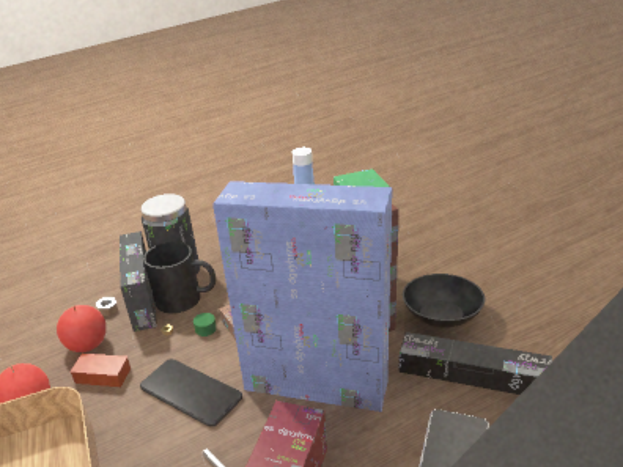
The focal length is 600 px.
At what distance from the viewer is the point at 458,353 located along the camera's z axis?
810 mm

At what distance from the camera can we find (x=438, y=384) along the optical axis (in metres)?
0.81

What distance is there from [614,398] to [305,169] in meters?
0.71

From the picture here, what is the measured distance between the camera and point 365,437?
739 millimetres

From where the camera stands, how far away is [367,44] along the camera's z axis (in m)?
2.31

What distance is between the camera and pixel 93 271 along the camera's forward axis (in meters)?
1.10

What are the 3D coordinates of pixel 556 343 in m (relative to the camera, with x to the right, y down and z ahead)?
(0.339, 0.156, 0.874)

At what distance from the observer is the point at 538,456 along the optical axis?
0.749 ft

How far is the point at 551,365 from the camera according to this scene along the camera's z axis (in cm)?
27.0

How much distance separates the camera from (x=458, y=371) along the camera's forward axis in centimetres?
80.3

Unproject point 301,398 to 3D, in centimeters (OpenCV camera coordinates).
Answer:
(-1.4, 22.4, 79.7)

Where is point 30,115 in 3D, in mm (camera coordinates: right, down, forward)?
(-943, -398, 1952)

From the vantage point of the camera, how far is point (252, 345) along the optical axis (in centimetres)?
76.7
